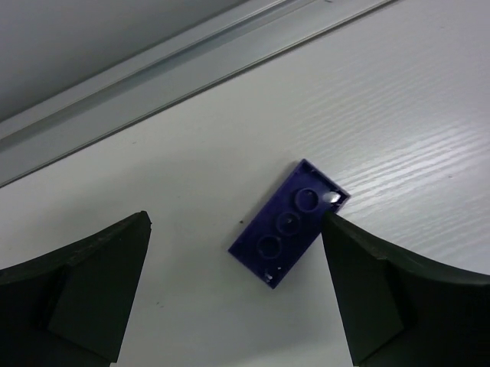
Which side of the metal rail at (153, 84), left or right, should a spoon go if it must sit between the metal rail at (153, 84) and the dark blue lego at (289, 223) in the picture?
right
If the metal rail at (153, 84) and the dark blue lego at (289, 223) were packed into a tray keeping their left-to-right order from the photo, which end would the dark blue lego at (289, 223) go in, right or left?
right
